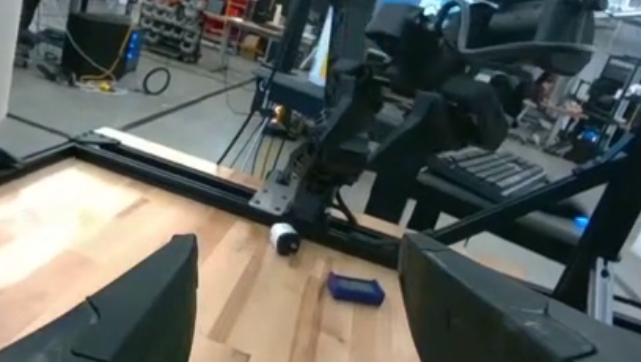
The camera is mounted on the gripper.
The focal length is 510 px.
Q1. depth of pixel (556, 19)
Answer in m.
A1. The camera is 0.431 metres from pixel (556, 19).

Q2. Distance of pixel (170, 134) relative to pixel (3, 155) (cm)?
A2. ~315.1 centimetres

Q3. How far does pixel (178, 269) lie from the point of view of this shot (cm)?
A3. Maybe 8.4 centimetres.

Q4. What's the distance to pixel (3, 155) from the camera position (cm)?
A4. It's about 58.2 centimetres away.

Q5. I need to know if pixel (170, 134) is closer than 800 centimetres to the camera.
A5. yes

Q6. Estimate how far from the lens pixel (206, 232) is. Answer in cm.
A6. Maybe 64.1 centimetres.

